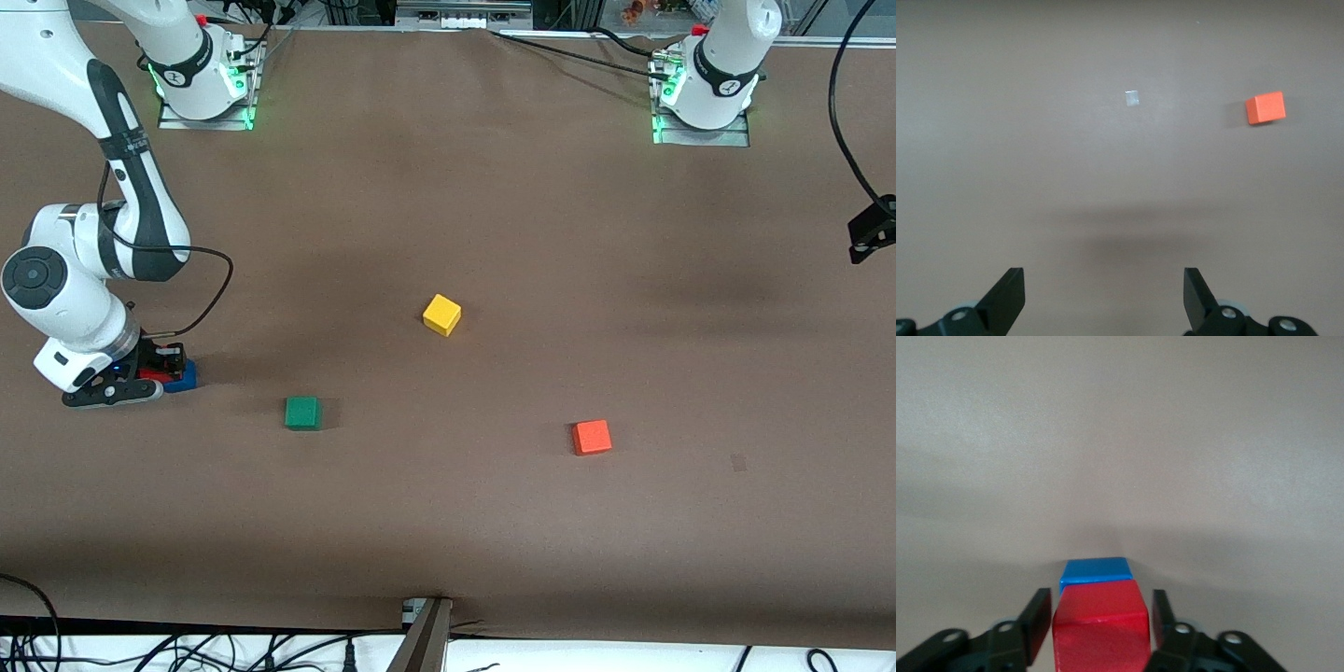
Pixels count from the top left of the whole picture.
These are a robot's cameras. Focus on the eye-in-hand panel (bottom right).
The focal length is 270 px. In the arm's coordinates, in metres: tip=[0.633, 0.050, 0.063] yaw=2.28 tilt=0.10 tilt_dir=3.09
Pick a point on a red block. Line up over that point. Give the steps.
Red block: pixel (1101, 634)
Going straight down, the gripper lands at: (1103, 604)
Gap right in the image ≈ -0.002 m
Gap up in the image ≈ -0.002 m
Image right, in the arm's axes = (cos(yaw), sin(yaw)) = (cos(2.28), sin(2.28)) = (-0.651, 0.759)
Image up, in the arm's axes = (-sin(yaw), cos(yaw)) = (-0.759, -0.651)
Move = gap right * image right + gap up * image up = -0.002 * (-0.651, 0.759) + (-0.002) * (-0.759, -0.651) = (0.003, 0.000) m
Goal = tip + move = (0.633, 0.050) + (0.003, 0.000) = (0.636, 0.050) m
Length of the move = sqrt(0.003^2 + 0.000^2) = 0.003 m
Lined up already (within 0.02 m)? 0.003 < 0.02, so yes
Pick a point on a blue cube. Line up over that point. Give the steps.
Blue cube: pixel (1095, 570)
Going straight down, the gripper lands at: (1103, 604)
Gap right in the image ≈ -0.006 m
Gap up in the image ≈ 0.012 m
Image right, in the arm's axes = (cos(yaw), sin(yaw)) = (cos(2.28), sin(2.28)) = (-0.651, 0.759)
Image up, in the arm's axes = (-sin(yaw), cos(yaw)) = (-0.759, -0.651)
Move = gap right * image right + gap up * image up = -0.006 * (-0.651, 0.759) + 0.012 * (-0.759, -0.651) = (-0.005, -0.012) m
Goal = tip + move = (0.633, 0.050) + (-0.005, -0.012) = (0.628, 0.038) m
Length of the move = sqrt((-0.005)^2 + (-0.012)^2) = 0.013 m
Lined up already (within 0.02 m)? 0.013 < 0.02, so yes
